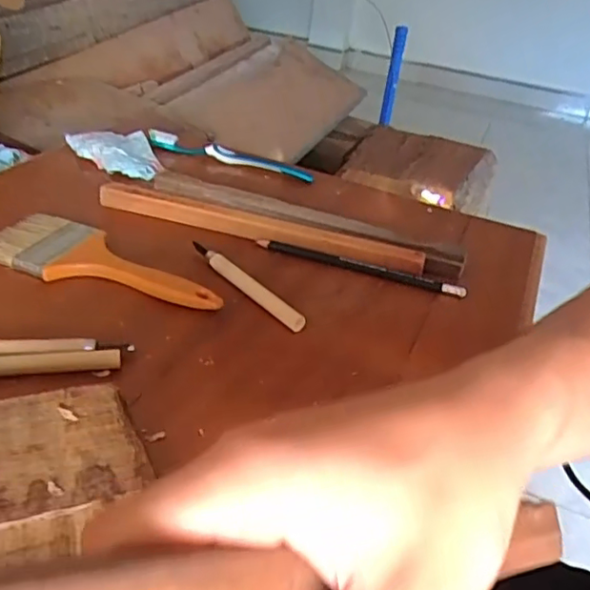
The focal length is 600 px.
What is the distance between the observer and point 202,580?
0.14 meters

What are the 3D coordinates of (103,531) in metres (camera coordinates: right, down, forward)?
(-0.051, 0.062, 0.157)

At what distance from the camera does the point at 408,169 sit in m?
1.33

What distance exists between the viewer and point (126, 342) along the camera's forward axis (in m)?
0.39

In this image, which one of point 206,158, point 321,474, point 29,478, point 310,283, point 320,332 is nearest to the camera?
point 321,474

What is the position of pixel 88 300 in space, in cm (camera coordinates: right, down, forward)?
(-15.1, 0.4, 43.2)

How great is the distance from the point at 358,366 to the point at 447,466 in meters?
0.23

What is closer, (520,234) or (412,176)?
(520,234)

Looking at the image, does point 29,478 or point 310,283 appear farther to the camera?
point 310,283

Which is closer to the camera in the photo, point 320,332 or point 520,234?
point 320,332

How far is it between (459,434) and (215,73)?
4.607ft

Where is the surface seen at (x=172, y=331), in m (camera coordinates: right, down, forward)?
(-0.084, 0.025, 0.408)

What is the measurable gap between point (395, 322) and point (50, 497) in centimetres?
26.8

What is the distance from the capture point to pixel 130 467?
0.26 metres

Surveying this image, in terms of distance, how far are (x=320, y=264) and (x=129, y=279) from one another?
156 mm

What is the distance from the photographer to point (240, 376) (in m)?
0.38

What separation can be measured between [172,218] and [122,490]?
0.32 metres

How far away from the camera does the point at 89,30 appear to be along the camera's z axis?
1428 mm

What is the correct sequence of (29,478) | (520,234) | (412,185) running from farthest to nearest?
1. (412,185)
2. (520,234)
3. (29,478)

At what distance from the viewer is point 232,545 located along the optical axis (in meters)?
0.16

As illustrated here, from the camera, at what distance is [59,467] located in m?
0.26

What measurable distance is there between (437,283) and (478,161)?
3.340ft

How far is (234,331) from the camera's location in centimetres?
41.5
